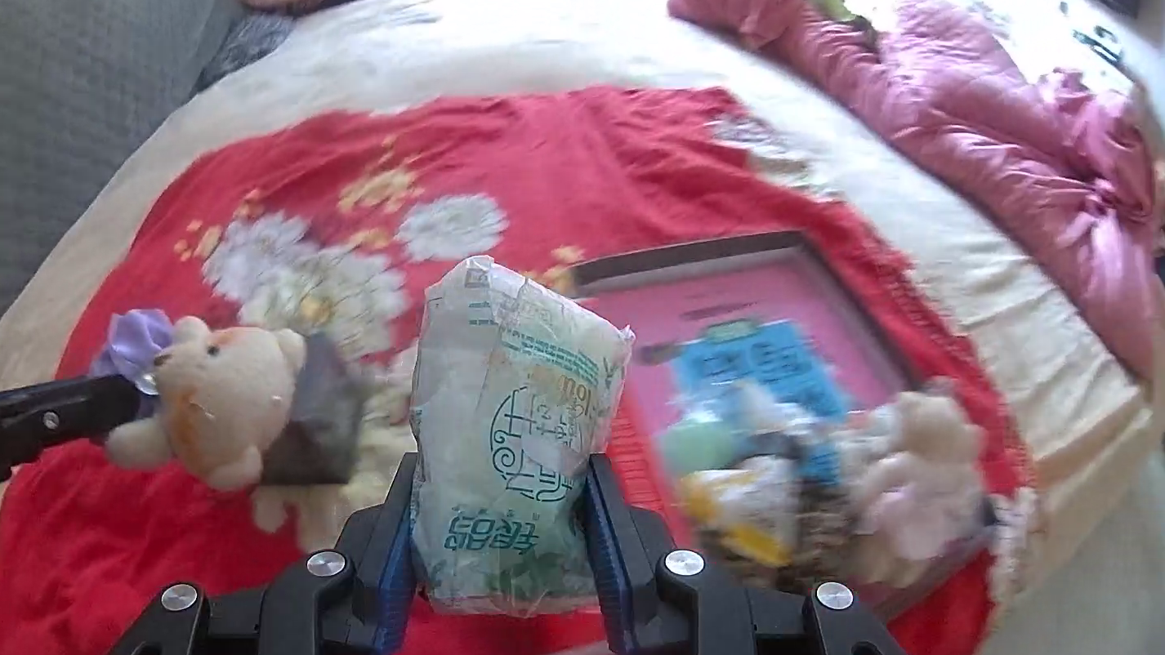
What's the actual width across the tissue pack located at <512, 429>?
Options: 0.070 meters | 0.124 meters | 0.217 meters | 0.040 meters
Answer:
0.040 meters
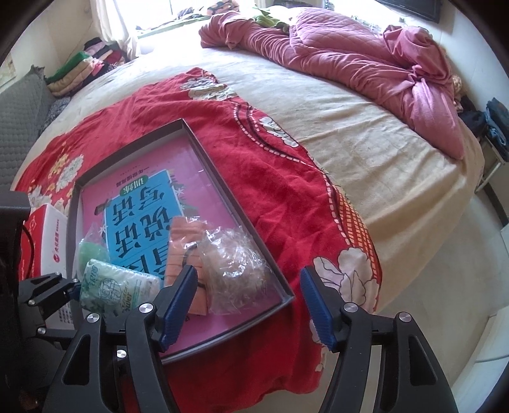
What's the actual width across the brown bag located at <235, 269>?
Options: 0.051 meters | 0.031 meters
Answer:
0.051 meters
